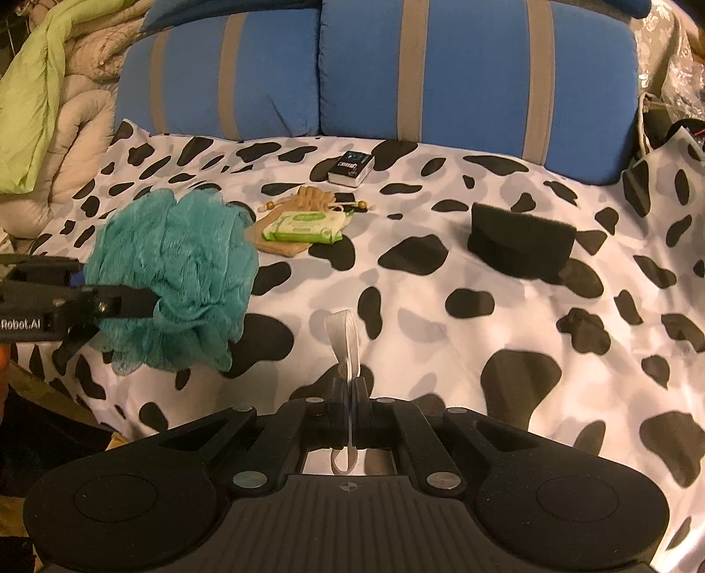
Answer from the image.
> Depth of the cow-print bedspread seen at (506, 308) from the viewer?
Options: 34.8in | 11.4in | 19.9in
11.4in
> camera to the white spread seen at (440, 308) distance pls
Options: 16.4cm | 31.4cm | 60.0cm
31.4cm
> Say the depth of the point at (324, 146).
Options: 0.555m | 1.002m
0.555m
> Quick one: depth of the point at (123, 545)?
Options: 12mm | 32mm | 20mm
32mm
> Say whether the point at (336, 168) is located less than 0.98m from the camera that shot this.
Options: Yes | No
Yes
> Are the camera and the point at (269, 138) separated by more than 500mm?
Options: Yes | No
Yes
